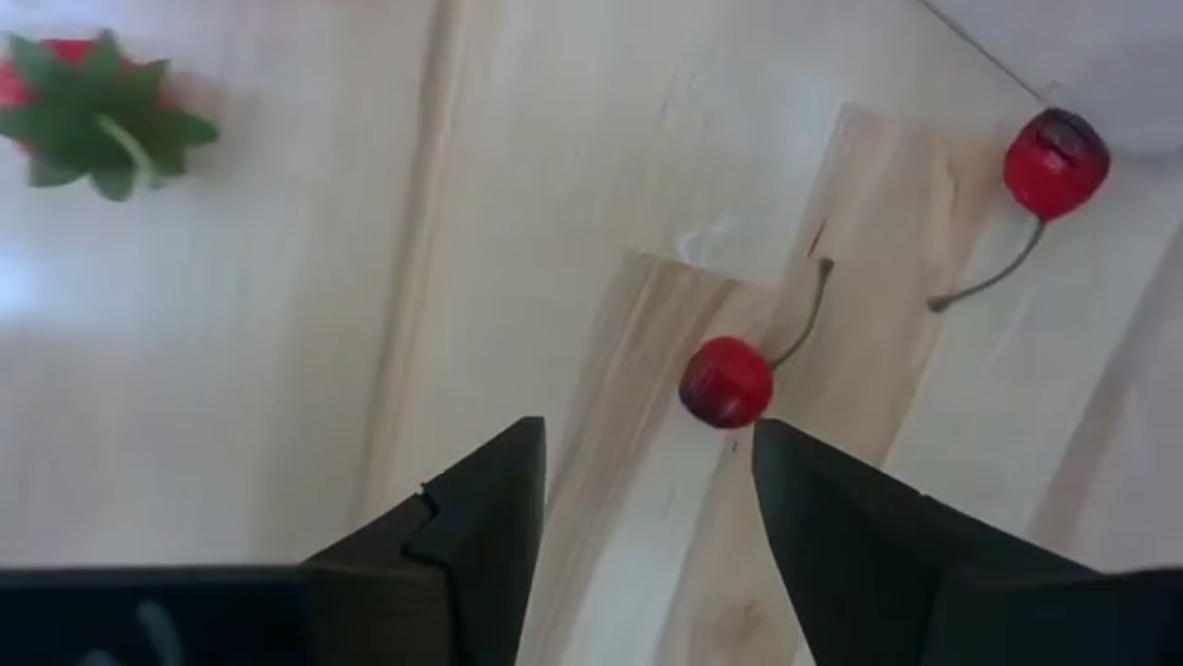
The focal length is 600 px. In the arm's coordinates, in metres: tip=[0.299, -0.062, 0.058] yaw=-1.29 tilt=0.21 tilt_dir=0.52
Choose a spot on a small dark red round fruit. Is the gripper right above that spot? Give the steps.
Small dark red round fruit: pixel (725, 387)
Spot straight below the gripper: (644, 378)
Gap right in the image: about 0.019 m
Gap up in the image: about 0.002 m
Image right, in the arm's axes = (cos(yaw), sin(yaw)) = (cos(-1.29), sin(-1.29)) = (0.277, -0.961)
Image up, in the arm's axes = (-sin(yaw), cos(yaw)) = (0.961, 0.277)
Move = gap right * image right + gap up * image up = 0.019 * (0.277, -0.961) + 0.002 * (0.961, 0.277) = (0.007, -0.018) m
Goal = tip + move = (0.299, -0.062) + (0.007, -0.018) = (0.306, -0.080) m
Length of the move = sqrt(0.007^2 + (-0.018)^2) = 0.019 m
Lined up (within 0.02 m)? 0.019 < 0.02, so yes
